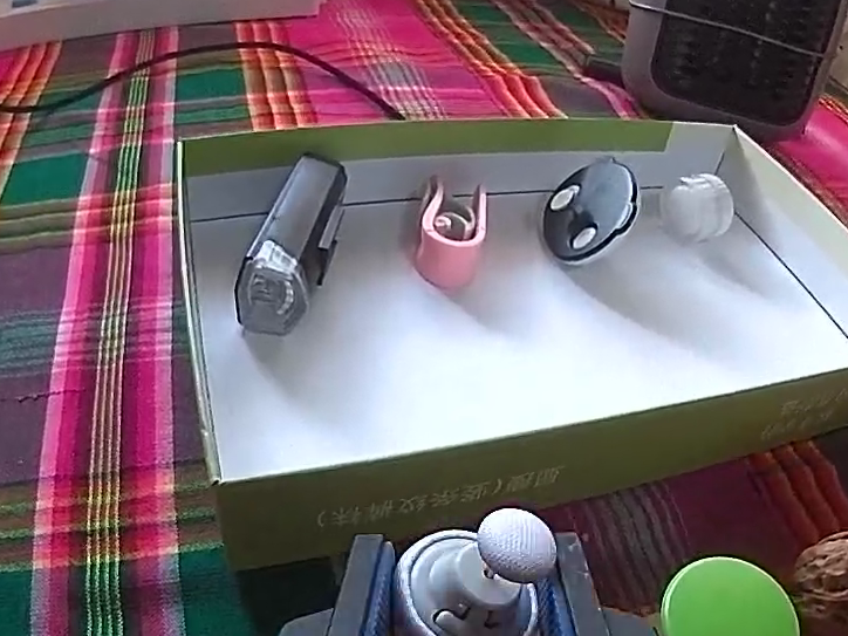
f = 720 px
### If arms enter from the left and right edges of the photo and the nearer arm always does the grasp, should the right arm take the black-and-white gadget?
Yes

### For a person facing the camera, which one is on their left, the black-and-white gadget or the pink clip?
The black-and-white gadget

